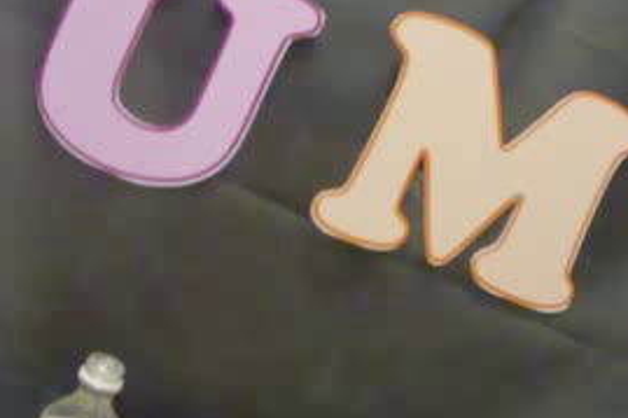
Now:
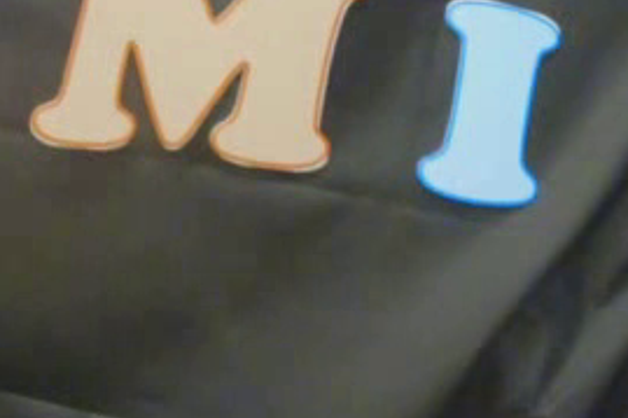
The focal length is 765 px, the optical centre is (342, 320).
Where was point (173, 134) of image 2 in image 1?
[440, 249]
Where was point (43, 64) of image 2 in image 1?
[335, 151]
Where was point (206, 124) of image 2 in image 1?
[471, 247]
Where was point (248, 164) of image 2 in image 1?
[498, 294]
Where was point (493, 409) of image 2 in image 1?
out of view
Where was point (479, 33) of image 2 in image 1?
out of view
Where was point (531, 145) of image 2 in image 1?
out of view
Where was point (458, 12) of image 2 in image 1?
out of view
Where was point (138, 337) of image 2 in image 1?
out of view
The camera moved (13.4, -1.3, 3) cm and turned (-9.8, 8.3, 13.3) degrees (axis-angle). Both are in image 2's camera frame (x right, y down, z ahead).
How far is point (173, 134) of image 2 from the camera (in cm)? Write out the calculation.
Same point in image 1: (440, 249)
Lens distortion: too large to triangulate
Depth by eye ≈ 79.2 cm
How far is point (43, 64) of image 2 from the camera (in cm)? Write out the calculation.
Same point in image 1: (335, 151)
Lens distortion: too large to triangulate
Depth by eye ≈ 72.6 cm
